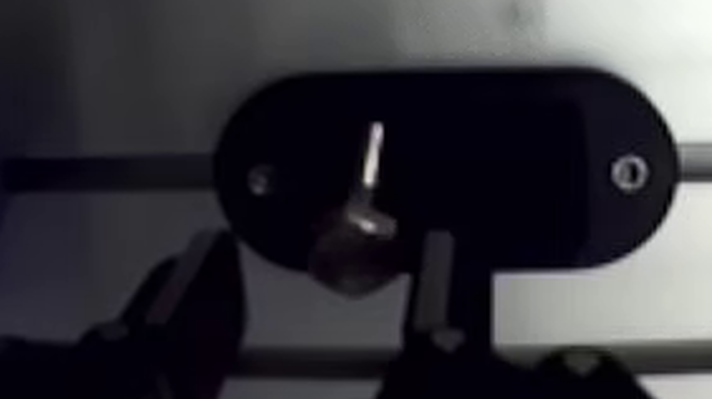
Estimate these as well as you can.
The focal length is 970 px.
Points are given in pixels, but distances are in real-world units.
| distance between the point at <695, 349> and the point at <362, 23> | 11.5 cm |
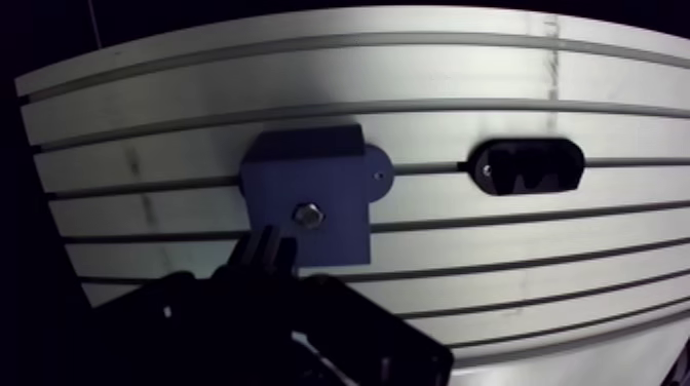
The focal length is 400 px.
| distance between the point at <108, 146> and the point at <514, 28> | 34.0 cm |
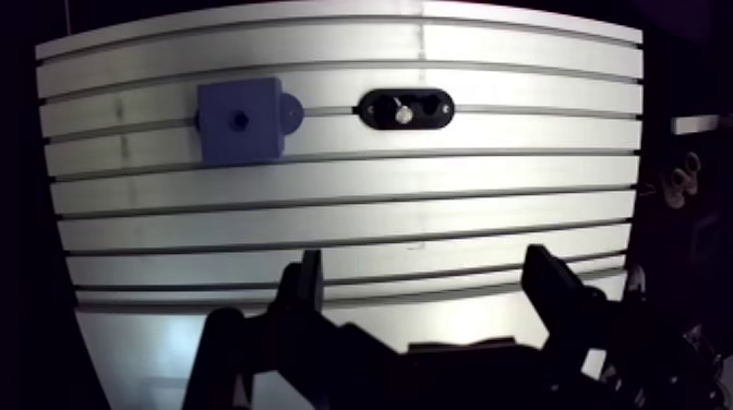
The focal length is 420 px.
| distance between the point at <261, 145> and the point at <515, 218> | 32.0 cm |
